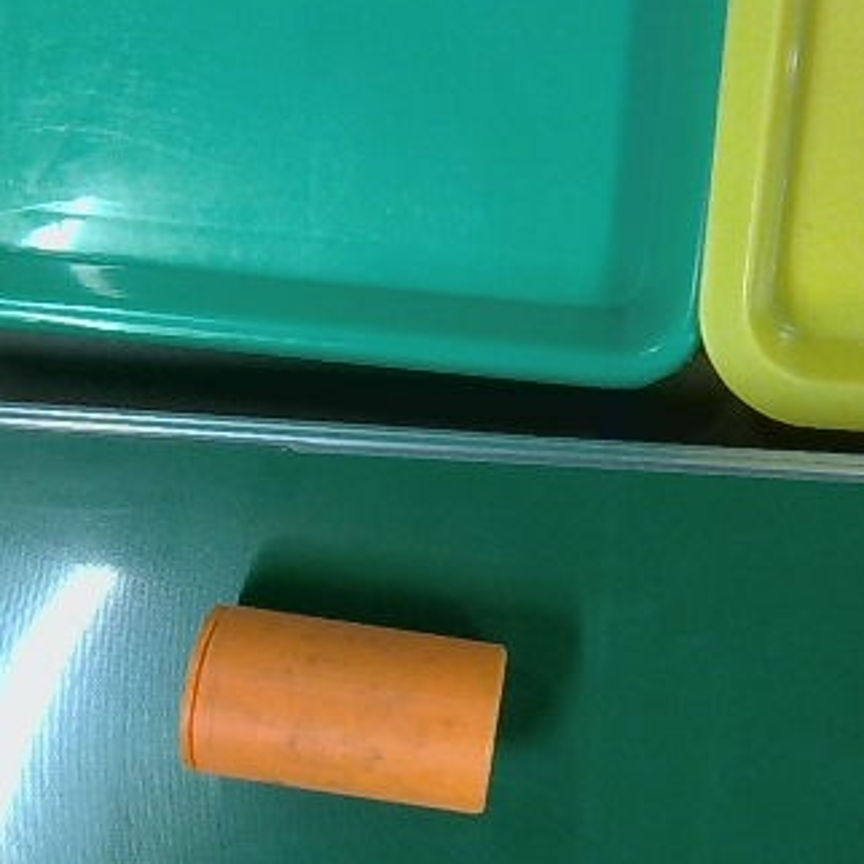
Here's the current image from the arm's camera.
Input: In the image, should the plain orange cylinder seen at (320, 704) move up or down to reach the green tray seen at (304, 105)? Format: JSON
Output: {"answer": "up"}
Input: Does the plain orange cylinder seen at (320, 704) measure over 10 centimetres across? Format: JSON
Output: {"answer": false}
